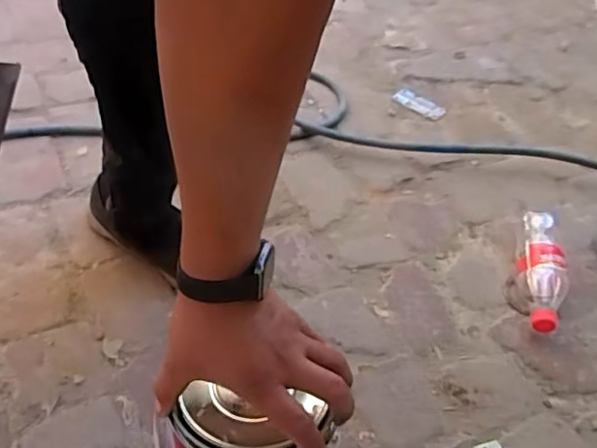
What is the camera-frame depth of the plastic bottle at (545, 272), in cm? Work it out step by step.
Edges: (536, 212), (549, 333)
Actual size parallel to the image plane ≈ 17.8 cm
Size in the image = √((549 - 536)² + (333 - 212)²) = 122 px
Focal length ≈ 580 px
Distance from the camera = focal length · actual size / size in the image = 580 · 17.8 / 122 = 84.6 cm
